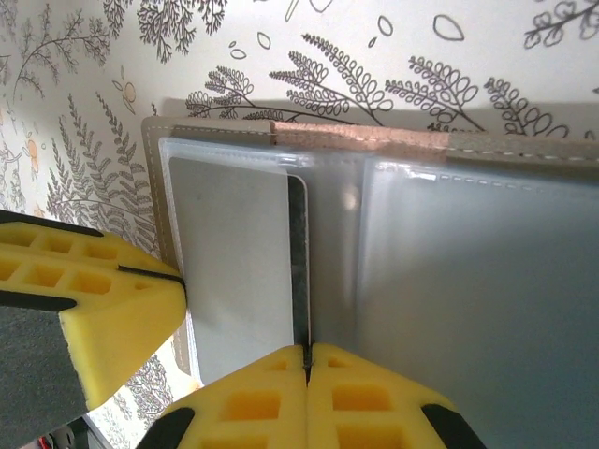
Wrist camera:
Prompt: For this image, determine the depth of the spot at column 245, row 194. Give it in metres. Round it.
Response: 0.09 m

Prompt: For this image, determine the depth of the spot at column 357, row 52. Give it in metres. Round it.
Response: 0.08 m

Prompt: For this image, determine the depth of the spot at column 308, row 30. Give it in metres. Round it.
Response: 0.09 m

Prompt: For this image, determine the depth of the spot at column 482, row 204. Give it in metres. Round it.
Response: 0.06 m

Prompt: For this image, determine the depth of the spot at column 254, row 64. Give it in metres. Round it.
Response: 0.10 m

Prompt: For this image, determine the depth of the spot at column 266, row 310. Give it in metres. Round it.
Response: 0.10 m

